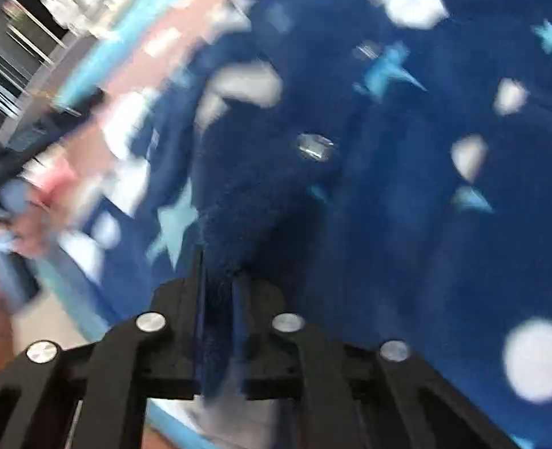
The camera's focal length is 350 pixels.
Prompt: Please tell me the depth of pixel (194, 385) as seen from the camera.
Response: 2.8 inches

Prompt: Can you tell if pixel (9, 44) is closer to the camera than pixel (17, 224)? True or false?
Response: false

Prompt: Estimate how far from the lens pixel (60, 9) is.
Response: 90.5 inches

